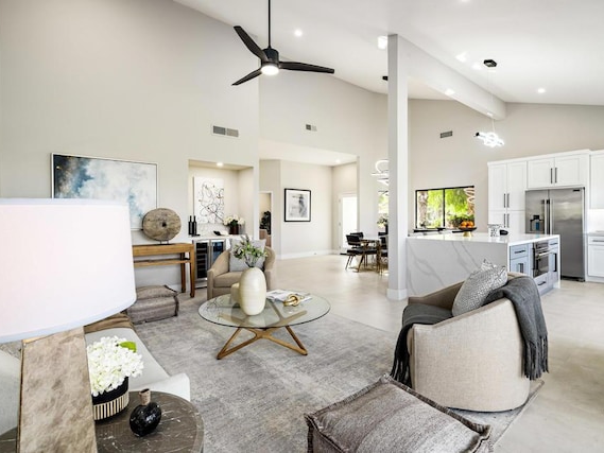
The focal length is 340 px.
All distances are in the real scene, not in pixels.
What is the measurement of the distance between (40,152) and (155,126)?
160cm

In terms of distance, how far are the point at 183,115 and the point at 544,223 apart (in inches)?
277

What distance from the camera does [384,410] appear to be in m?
1.37

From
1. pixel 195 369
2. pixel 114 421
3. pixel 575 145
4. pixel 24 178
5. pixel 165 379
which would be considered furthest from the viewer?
pixel 575 145

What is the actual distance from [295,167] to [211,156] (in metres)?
4.45

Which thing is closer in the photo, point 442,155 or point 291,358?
point 291,358

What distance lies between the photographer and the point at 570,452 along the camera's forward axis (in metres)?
1.79

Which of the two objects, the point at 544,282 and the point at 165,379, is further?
the point at 544,282

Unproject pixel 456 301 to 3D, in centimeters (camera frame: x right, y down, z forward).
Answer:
(108, 52, 235)

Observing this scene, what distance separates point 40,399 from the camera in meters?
0.72

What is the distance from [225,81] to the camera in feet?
20.5

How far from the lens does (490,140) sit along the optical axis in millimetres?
5422

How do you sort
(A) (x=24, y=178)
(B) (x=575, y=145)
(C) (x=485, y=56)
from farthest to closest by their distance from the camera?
(B) (x=575, y=145) > (C) (x=485, y=56) > (A) (x=24, y=178)

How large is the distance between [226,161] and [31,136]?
2.87 metres

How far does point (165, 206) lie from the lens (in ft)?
18.4

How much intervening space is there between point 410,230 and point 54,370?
32.9 ft

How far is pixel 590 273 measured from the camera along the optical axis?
240 inches

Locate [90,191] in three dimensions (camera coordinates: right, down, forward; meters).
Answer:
(-3.12, -0.52, 4.94)

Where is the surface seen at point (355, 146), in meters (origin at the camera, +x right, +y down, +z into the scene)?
(1.50, -2.26, 9.52)

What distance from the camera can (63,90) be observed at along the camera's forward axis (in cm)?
466

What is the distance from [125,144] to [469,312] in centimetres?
520

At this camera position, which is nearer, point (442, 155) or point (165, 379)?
point (165, 379)

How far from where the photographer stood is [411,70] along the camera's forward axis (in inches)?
209
